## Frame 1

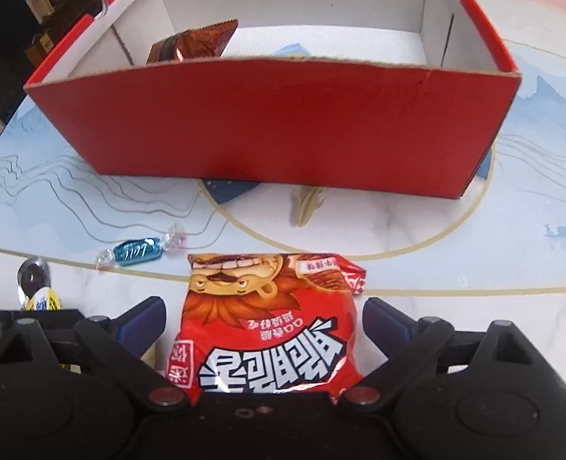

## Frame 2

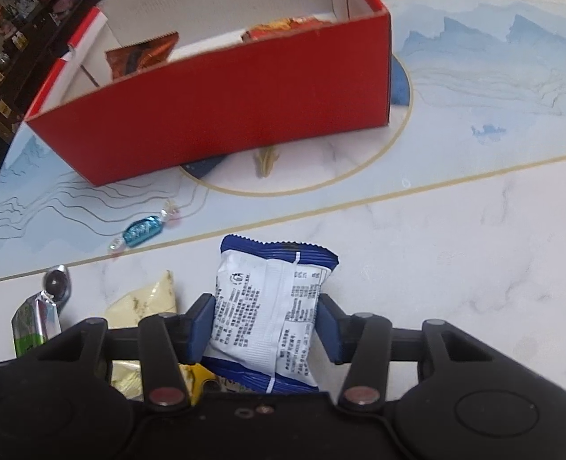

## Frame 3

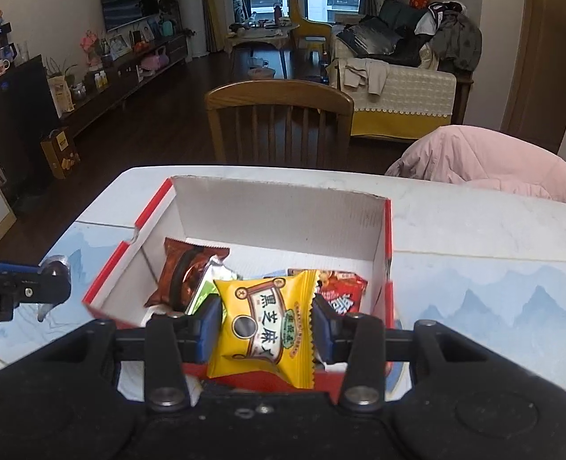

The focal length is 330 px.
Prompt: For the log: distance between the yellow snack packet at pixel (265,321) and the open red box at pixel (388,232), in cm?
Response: Somewhere around 22.7 cm.

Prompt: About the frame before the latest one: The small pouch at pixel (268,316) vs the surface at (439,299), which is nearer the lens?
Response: The small pouch at pixel (268,316) is nearer.

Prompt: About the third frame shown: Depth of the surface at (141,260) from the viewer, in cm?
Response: Roughly 36.2 cm.

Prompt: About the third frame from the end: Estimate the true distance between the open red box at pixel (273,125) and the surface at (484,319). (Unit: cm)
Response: 16.3 cm or so.

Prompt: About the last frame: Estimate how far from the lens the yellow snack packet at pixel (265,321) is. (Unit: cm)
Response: Estimated at 13.7 cm.

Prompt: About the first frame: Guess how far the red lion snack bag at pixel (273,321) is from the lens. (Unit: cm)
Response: Estimated at 13.1 cm.

